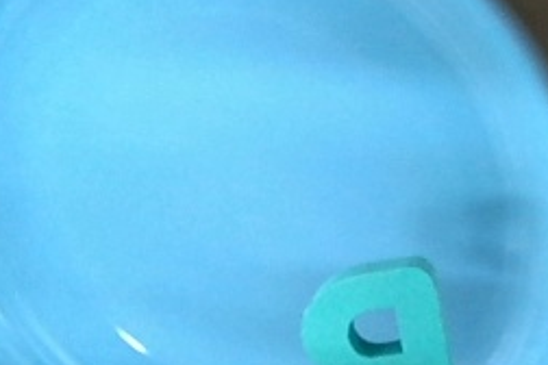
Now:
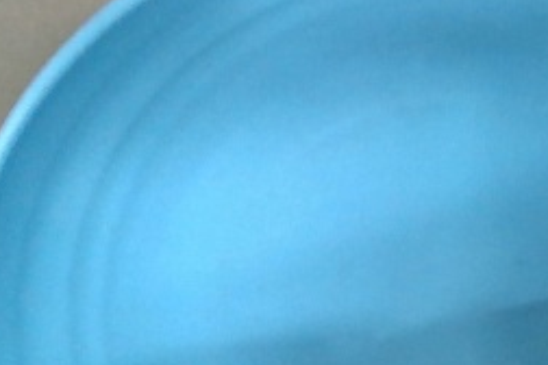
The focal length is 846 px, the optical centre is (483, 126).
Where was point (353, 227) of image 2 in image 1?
[189, 91]
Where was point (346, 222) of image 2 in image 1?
[186, 86]
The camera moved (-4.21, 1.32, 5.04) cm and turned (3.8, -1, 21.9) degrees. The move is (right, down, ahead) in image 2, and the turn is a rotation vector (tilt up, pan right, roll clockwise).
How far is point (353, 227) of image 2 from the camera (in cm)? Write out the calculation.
Same point in image 1: (189, 91)
Lens distortion: small
Without the rotation = (189, 91) rotated by (-3.8, 1, -21.9) degrees = (223, 255)
Disparity in x = 223 - 353 = -130 px
Pixels from centre = 223 - 483 = -260 px
Depth = (focal length * move right - pixels from centre * move ahead) / disparity = (846 * (-4.21) - (-260) * 5.04) / (-130) = (-3561.66 - (-1310.4)) / (-130) = -2251.26 / (-130) = 17.3 cm
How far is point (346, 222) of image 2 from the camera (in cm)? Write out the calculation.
Same point in image 1: (186, 86)
Lens distortion: small
Without the rotation = (186, 86) rotated by (-3.8, 1, -21.9) degrees = (218, 251)
Disparity in x = 218 - 346 = -128 px
Pixels from centre = 218 - 483 = -265 px
Depth = (focal length * move right - pixels from centre * move ahead) / disparity = (846 * (-4.21) - (-265) * 5.04) / (-128) = (-3561.66 - (-1335.6)) / (-128) = -2226.06 / (-128) = 17.4 cm
